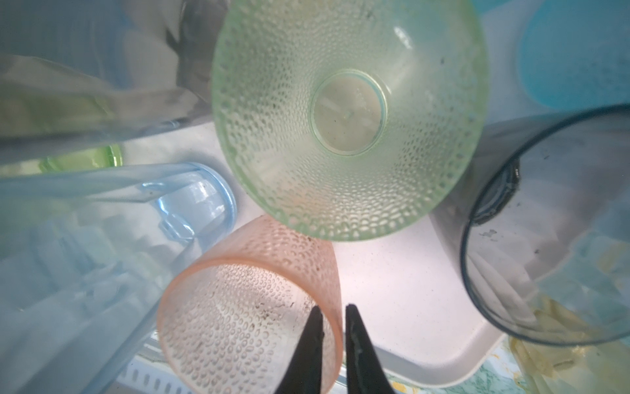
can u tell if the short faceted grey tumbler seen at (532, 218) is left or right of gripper right
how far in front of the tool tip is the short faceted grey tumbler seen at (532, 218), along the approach 6.2 cm
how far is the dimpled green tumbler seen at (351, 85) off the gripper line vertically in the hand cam up 8.2 cm
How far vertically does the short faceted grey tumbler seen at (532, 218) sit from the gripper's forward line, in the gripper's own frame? up 0.8 cm
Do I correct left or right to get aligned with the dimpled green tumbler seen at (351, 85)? right
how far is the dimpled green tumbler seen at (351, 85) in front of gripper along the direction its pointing 8.1 cm
